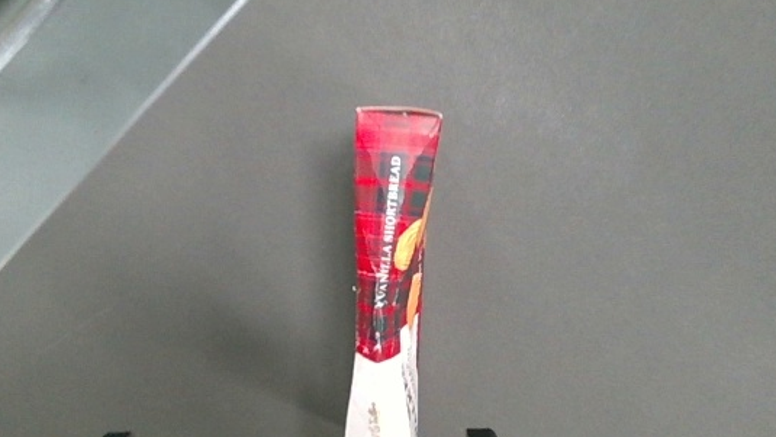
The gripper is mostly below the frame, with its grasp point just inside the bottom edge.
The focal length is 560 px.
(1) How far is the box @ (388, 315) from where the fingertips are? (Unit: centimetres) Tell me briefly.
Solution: My estimate: 12.7 centimetres.
